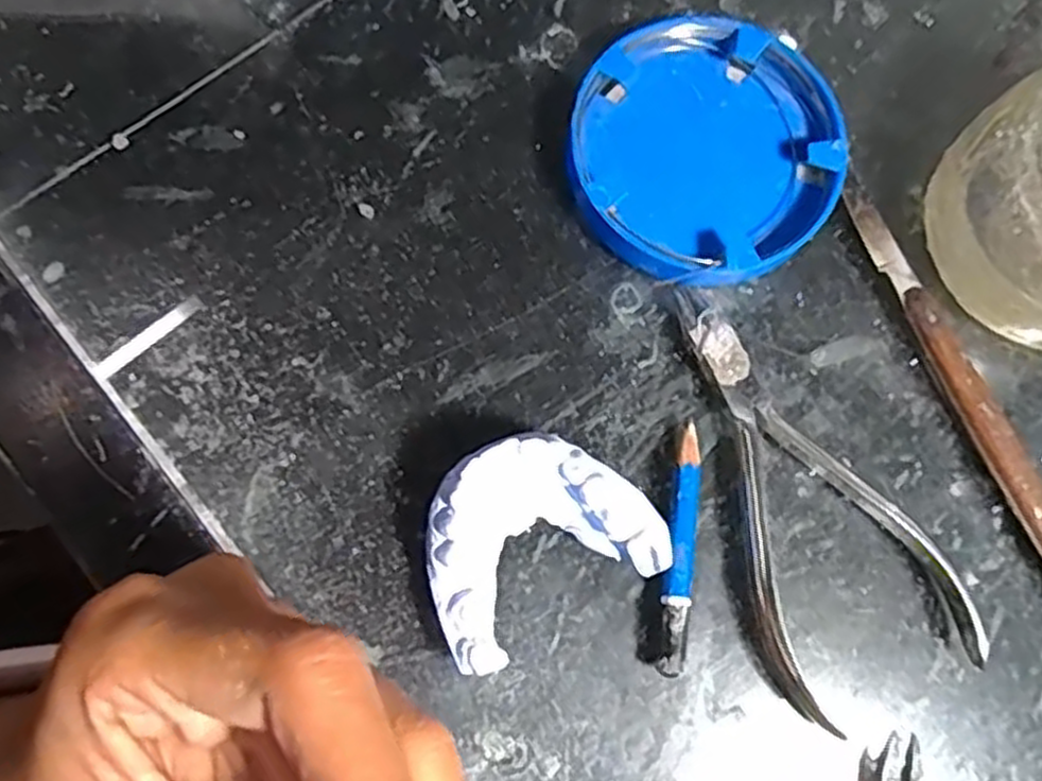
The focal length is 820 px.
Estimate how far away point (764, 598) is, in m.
0.216
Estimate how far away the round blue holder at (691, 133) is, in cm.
24.1
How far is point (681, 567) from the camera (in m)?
0.212
